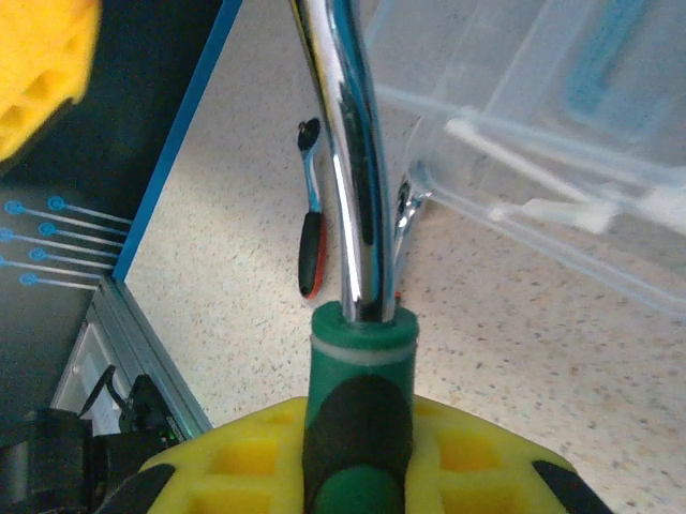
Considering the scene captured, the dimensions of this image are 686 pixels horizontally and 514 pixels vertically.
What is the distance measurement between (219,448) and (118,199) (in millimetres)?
598

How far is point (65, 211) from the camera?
0.541 metres

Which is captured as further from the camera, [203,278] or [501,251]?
[203,278]

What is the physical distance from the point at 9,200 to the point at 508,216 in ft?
1.841

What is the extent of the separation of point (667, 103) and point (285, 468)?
0.236m

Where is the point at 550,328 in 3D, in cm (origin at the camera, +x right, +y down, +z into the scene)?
(10.5, 3.4, 21.2)

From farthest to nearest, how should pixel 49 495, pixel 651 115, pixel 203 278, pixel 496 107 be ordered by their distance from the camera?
pixel 203 278
pixel 49 495
pixel 496 107
pixel 651 115

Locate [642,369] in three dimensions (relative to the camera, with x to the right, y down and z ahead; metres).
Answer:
(0.132, 0.048, 0.184)

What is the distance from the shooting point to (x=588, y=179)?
0.213 metres

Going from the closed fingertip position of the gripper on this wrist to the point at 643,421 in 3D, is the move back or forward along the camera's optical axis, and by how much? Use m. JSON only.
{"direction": "forward", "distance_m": 0.088}

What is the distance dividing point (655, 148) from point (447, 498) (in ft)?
0.696

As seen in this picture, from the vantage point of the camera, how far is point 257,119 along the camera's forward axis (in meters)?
0.423

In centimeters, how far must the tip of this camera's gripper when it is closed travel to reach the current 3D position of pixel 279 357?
25.1

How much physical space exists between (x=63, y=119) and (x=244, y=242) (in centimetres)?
30.4

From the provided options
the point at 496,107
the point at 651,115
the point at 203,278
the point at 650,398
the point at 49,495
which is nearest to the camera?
the point at 650,398

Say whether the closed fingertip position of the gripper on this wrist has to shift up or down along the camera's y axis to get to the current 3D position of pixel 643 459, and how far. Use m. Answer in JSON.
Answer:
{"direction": "down", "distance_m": 0.051}

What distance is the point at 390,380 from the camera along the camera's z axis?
0.213 ft

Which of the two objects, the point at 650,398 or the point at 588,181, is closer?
the point at 650,398

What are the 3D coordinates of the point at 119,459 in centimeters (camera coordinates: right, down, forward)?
(-18.5, 16.3, 34.1)

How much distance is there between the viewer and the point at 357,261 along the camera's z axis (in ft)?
0.217

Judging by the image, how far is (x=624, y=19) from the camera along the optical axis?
0.216 meters

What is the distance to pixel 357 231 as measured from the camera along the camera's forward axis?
0.065 meters

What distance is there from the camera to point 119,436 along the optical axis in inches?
14.25

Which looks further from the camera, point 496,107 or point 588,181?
point 496,107

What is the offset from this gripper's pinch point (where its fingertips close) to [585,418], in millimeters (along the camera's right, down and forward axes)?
(111, 39, 101)

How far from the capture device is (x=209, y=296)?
415mm
